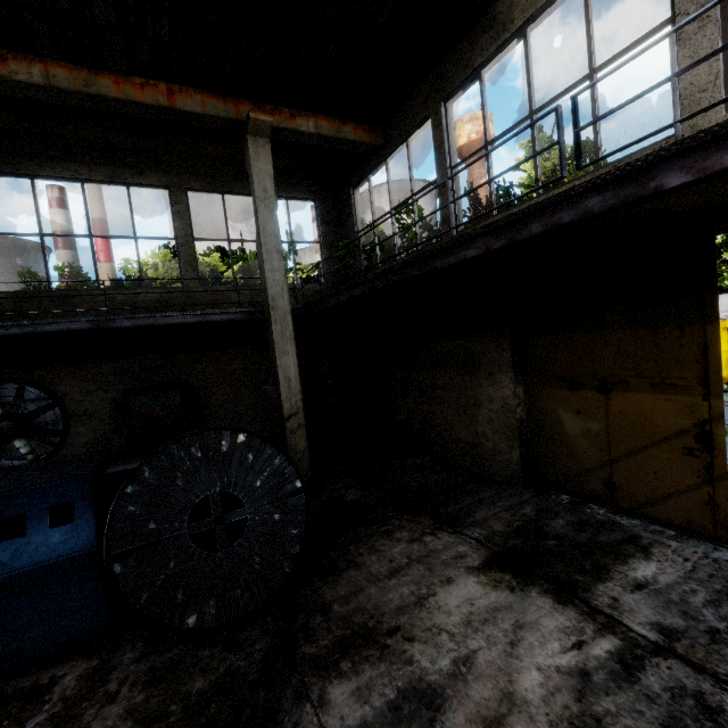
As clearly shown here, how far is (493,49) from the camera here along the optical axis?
240 inches

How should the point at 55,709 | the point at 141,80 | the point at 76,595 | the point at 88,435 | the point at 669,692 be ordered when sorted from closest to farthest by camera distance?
the point at 669,692, the point at 55,709, the point at 76,595, the point at 141,80, the point at 88,435

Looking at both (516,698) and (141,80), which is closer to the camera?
(516,698)

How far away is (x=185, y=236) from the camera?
966cm

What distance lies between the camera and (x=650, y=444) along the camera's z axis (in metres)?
5.11

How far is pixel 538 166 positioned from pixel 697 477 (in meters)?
4.96

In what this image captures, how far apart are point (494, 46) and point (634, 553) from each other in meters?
7.94

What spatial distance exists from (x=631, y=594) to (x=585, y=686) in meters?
1.42

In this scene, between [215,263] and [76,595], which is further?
[215,263]

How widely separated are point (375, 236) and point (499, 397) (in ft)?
18.8

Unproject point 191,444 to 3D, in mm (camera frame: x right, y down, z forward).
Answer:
(-1973, 918, 4168)

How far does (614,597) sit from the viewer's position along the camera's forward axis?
3916 millimetres

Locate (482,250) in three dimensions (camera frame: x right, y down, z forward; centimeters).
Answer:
(125, -119, 384)

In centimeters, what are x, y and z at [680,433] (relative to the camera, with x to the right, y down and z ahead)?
(416, 92, 479)

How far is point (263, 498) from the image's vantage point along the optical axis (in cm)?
429

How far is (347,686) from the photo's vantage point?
3.26 m

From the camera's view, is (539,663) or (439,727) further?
(539,663)

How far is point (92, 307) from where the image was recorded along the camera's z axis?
8719 mm

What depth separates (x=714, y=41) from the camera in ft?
12.5

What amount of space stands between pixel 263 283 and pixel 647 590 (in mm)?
7830

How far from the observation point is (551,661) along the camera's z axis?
3271mm

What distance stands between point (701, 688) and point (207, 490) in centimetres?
474

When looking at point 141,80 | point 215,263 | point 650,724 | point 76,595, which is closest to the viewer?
point 650,724
